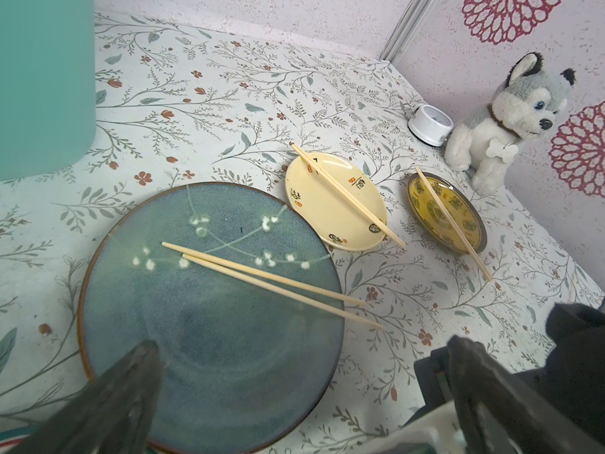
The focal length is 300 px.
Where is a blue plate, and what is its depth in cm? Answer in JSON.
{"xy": [184, 360], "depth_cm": 21.5}
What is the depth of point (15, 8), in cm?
17.2
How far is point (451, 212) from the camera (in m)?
0.500
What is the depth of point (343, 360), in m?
0.272
